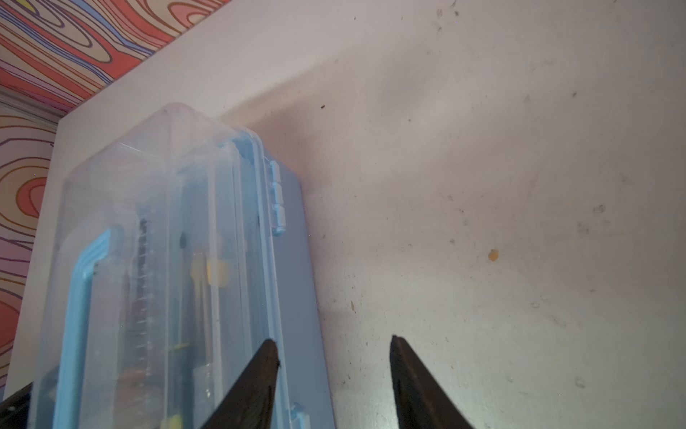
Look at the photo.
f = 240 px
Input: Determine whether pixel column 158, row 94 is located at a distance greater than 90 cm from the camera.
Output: Nope
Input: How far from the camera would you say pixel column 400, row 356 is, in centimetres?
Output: 8.1 cm or so.
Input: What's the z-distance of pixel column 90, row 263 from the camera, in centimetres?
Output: Looks like 14.7 cm.
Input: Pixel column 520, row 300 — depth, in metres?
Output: 0.165 m from the camera.
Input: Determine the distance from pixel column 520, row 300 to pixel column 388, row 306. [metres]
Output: Roughly 0.086 m.
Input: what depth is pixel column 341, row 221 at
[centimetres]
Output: 22.1 cm or so.
